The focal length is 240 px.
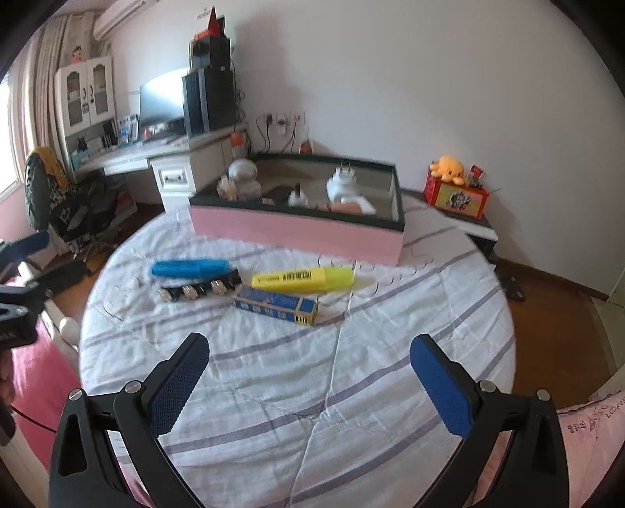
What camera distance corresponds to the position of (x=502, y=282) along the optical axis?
1202mm

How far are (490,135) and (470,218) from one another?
1.714 feet

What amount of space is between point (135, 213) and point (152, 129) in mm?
971

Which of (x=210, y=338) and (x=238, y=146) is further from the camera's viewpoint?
(x=238, y=146)

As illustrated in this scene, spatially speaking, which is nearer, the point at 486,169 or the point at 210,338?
the point at 210,338

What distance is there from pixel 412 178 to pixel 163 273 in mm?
1356

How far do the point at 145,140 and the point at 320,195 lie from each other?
173.0cm

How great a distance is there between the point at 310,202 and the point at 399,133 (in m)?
1.065

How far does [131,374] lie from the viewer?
0.155 m

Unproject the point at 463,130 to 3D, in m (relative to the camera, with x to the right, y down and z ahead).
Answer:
(0.854, -0.750, 0.950)

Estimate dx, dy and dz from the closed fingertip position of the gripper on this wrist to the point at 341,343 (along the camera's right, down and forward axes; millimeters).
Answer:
(27, 28, 66)

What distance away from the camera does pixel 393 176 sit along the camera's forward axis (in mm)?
385

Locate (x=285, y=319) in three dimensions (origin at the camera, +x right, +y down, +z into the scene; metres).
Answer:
(-0.020, 0.047, 0.216)

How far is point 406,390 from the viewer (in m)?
0.156

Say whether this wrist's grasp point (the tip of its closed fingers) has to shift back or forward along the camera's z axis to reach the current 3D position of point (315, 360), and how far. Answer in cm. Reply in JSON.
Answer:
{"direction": "forward", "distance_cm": 5.4}

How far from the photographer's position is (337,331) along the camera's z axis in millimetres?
205

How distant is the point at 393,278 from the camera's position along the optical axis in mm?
254

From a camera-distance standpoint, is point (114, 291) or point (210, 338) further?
point (114, 291)

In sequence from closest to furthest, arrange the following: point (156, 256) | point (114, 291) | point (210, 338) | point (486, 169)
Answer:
1. point (210, 338)
2. point (114, 291)
3. point (156, 256)
4. point (486, 169)

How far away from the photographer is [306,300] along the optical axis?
0.218 m

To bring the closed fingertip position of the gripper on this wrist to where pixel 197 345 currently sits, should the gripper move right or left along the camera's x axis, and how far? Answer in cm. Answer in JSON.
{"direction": "left", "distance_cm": 5.0}

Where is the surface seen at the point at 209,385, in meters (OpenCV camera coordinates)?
(-0.076, 0.091, 0.161)

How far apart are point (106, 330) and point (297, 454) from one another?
0.227 meters

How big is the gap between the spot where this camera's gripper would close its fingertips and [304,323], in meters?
0.084

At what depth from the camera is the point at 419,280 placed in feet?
0.824

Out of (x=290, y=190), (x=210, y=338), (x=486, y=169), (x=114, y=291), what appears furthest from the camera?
(x=486, y=169)

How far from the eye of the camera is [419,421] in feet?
0.443
